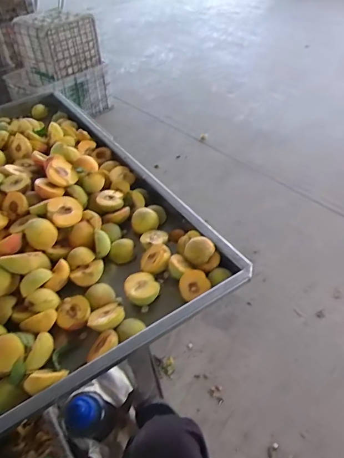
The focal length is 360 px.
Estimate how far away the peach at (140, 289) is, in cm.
67.3
